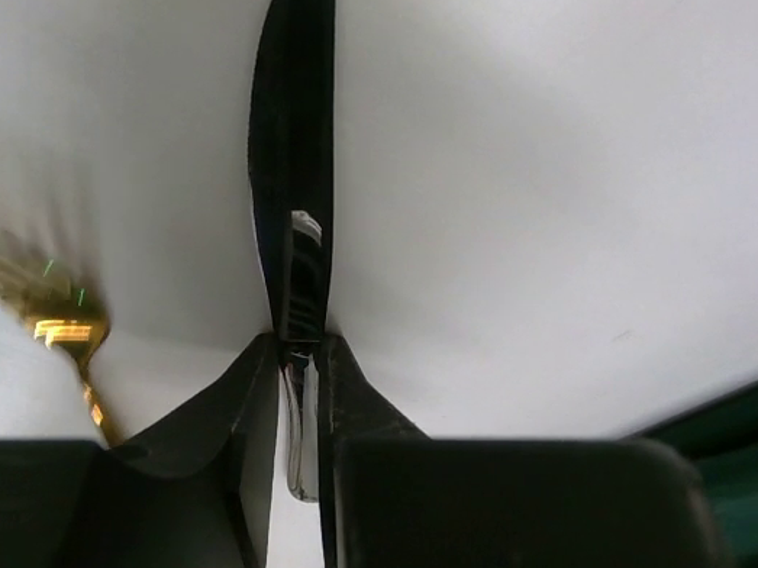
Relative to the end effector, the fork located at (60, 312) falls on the left.
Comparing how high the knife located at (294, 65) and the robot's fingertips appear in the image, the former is higher.
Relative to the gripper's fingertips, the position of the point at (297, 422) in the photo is lower.
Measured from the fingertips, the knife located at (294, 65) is 7.9 centimeters away.
